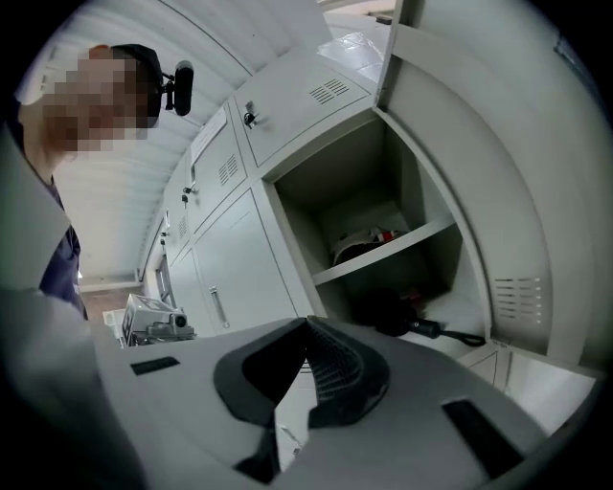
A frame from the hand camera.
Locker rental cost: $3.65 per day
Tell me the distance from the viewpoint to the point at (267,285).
24.9 cm
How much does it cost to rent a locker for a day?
$3.65 per day
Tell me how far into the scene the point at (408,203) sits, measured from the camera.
37.8 cm
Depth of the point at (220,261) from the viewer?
30.8 cm
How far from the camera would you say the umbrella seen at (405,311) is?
28.1 cm
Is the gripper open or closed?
The gripper's jaws look closed or nearly closed, with their tips together.
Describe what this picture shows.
A wide-angle view past a gripper shows grey metal lockers, one of them open with a few items on its shelves, and a person with a blurred face at the left.
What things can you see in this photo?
There are grey metal lockers, an open compartment with a shelf, a dark folded umbrella, a person in a cap, and a gripper.
